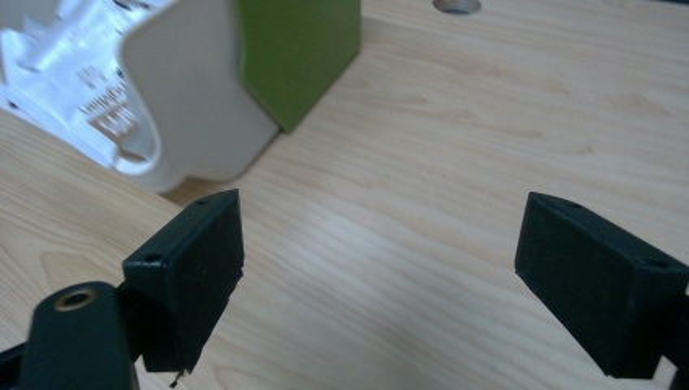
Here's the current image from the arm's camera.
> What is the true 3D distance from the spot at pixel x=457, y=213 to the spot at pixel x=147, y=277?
0.180 m.
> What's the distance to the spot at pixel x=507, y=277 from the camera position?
0.186 m.
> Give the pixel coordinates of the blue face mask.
Not in this picture.
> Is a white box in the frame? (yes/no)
Yes.
